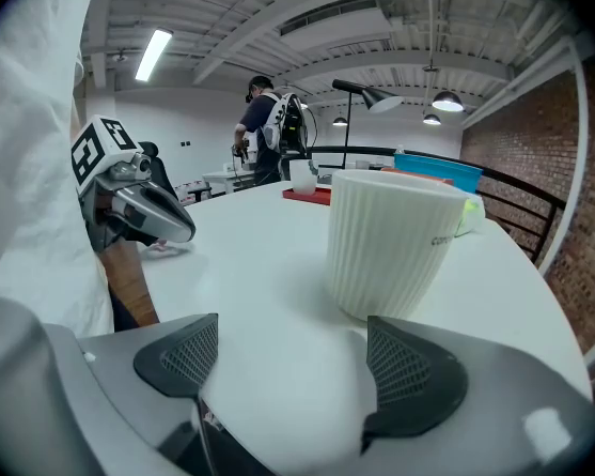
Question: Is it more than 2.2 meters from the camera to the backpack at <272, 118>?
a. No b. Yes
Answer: a.

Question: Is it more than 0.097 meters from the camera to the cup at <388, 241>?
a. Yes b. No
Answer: b.

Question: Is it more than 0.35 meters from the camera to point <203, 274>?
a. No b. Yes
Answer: a.

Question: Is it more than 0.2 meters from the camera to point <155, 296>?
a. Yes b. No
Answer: b.

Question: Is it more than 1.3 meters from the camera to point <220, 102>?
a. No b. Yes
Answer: b.

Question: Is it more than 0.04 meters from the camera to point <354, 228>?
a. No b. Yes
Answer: b.

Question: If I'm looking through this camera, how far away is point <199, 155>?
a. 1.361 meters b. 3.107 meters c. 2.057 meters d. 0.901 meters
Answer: b.

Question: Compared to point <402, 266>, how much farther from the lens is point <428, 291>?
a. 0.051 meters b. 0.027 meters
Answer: a.

